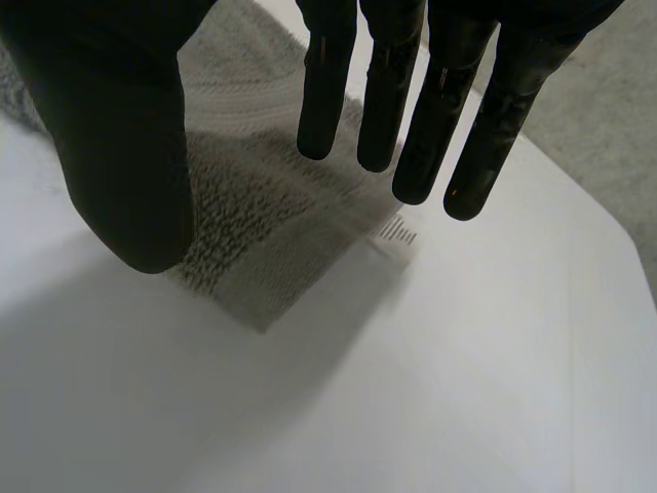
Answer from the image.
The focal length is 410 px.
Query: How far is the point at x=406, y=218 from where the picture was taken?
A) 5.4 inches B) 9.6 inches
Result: B
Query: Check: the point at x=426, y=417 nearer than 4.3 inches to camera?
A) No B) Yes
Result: A
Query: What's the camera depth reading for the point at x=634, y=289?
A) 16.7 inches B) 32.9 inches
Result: A
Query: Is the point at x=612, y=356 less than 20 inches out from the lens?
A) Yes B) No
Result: A
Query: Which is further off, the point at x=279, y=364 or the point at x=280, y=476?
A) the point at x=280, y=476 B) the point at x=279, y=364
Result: B
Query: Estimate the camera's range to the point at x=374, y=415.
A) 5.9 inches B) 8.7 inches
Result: A
